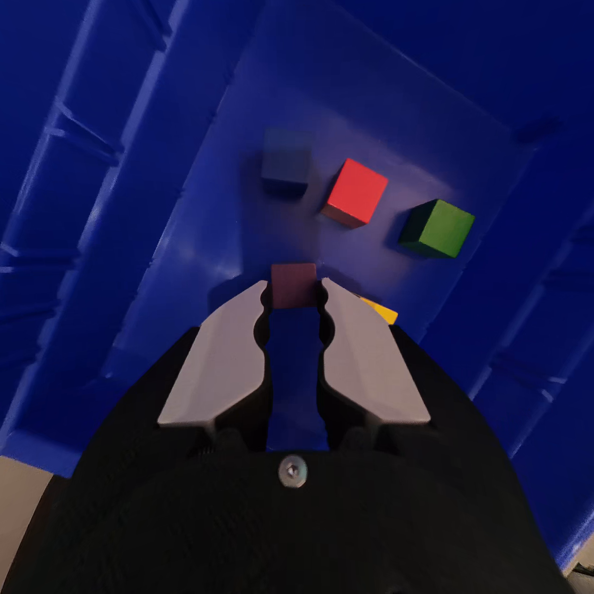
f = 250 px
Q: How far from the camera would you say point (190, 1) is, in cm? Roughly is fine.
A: 9 cm
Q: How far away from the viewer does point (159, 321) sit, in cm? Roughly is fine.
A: 16 cm
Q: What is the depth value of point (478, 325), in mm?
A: 142 mm
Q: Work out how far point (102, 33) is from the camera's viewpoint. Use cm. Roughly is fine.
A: 7 cm
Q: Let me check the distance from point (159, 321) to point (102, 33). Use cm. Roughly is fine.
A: 13 cm
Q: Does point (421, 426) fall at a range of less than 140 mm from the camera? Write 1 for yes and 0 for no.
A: 1
